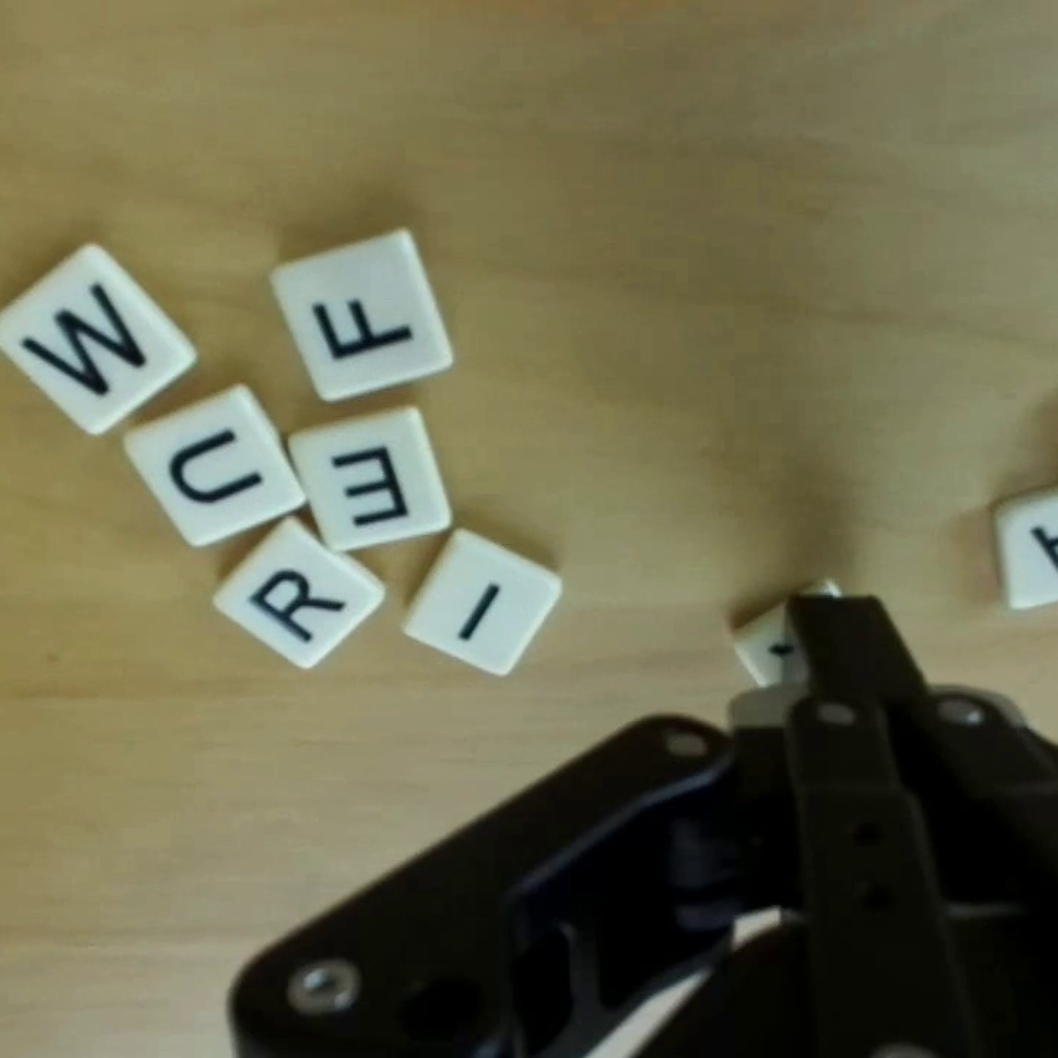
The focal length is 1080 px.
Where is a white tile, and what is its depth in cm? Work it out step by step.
Pixel: (83, 332)
Opposite edges: (42, 389), (145, 293)
Size in pixels = √((145 - 42)² + (389 - 293)²) = 141 px
Actual size ≈ 1.9 cm
Depth = focal length × actual size / size in pixels = 1080 × 1.9 / 141 = 14.6 cm
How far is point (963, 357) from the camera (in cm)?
15.6
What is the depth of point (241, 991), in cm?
8.4
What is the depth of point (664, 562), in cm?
16.7
